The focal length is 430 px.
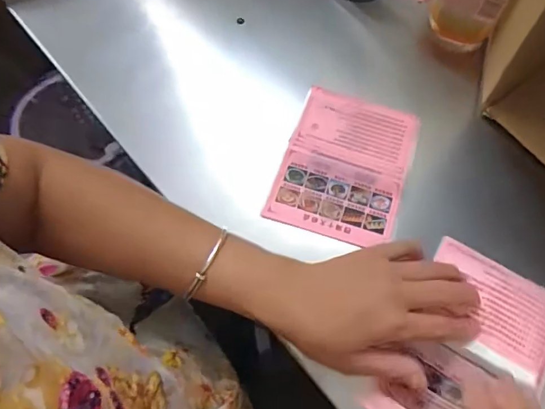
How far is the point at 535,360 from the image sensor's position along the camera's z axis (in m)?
0.325

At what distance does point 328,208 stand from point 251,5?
539mm

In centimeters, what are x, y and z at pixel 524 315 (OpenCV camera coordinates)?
(21.2, 9.4, 33.7)

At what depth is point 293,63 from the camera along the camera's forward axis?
89.9 cm

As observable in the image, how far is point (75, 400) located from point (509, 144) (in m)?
0.410

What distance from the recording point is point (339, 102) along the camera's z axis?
0.437 metres

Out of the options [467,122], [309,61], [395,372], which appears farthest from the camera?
[309,61]

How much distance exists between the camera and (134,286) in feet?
1.458

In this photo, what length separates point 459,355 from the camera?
0.336m

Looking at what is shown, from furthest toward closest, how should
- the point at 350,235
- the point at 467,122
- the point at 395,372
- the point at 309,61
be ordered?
the point at 309,61 → the point at 467,122 → the point at 350,235 → the point at 395,372

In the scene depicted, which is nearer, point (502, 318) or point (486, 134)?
point (502, 318)

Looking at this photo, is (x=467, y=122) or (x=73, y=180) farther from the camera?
(x=467, y=122)

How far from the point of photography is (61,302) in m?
0.274

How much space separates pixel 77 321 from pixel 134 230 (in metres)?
0.080

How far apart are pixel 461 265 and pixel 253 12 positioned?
0.636 meters

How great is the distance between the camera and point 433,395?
0.333 meters

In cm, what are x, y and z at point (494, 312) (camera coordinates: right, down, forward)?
(18.9, 9.1, 34.4)

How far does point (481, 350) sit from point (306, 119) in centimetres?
26.5

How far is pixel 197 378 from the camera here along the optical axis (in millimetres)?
378

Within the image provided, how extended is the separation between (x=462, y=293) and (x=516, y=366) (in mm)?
66

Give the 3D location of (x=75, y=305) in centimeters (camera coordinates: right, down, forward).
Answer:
(-11.3, 5.8, 28.3)

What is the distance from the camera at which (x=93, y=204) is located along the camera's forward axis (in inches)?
13.30
